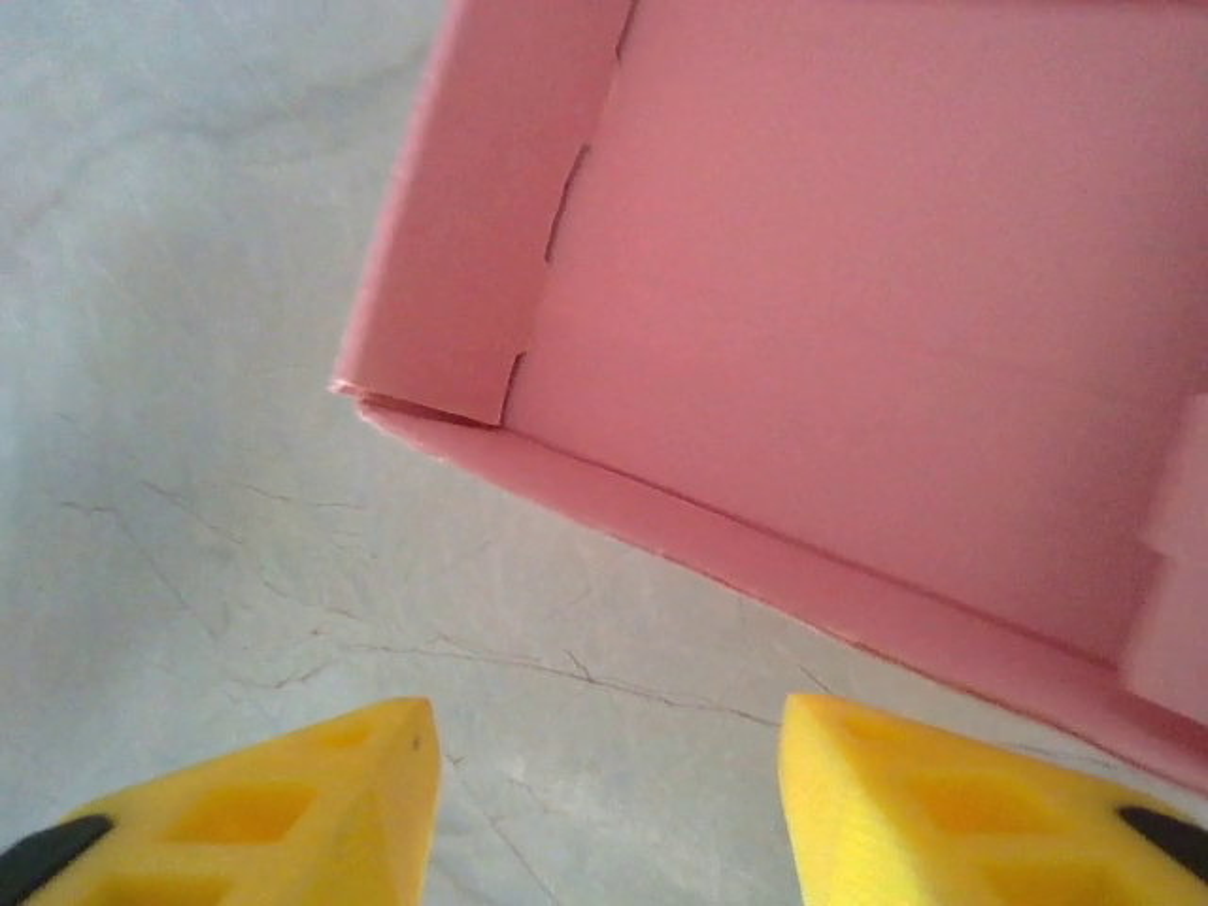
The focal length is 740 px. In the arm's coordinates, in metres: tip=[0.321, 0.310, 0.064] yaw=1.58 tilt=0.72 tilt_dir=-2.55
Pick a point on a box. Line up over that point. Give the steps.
Box: at (812, 293)
Spot straight below the gripper: (722, 673)
Gap right in the picture ~ 0.020 m
Gap up in the picture ~ 0.069 m
Picture right, in the arm's axes = (cos(yaw), sin(yaw)) = (cos(1.58), sin(1.58)) = (-0.009, 1.000)
Picture up, in the arm's axes = (-sin(yaw), cos(yaw)) = (-1.000, -0.009)
Move = gap right * picture right + gap up * picture up = 0.020 * (-0.009, 1.000) + 0.069 * (-1.000, -0.009) = (-0.069, 0.019) m
Goal = tip + move = (0.321, 0.310) + (-0.069, 0.019) = (0.252, 0.329) m
Distance to move = sqrt((-0.069)**2 + 0.019**2) = 0.072 m
Already lined up (within 0.02 m)? 0.072 >= 0.02, so no
